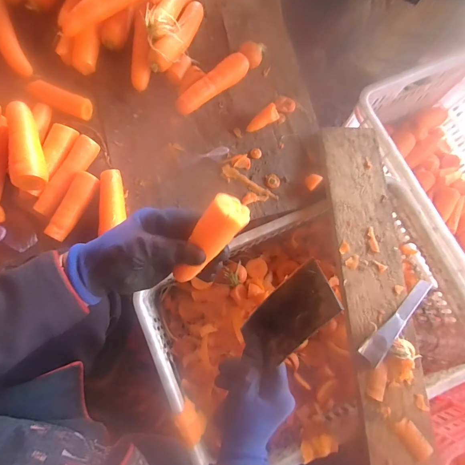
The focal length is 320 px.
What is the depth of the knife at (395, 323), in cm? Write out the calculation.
Edge pixels: (432, 285), (364, 360)
True size parallel to the image plane ~ 15.9 cm
Apparent size = sqrt((432 - 364)**2 + (360 - 285)**2) = 101 px
Depth = focal length * true size / apparent size = 320 * 15.9 / 101 = 50.4 cm
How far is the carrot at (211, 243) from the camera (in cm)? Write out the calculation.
Edge pixels: (238, 199), (178, 282)
True size parallel to the image plane ~ 10.3 cm
Apparent size = sqrt((238 - 178)**2 + (282 - 199)**2) = 102 px
Depth = focal length * true size / apparent size = 320 * 10.3 / 102 = 32.3 cm
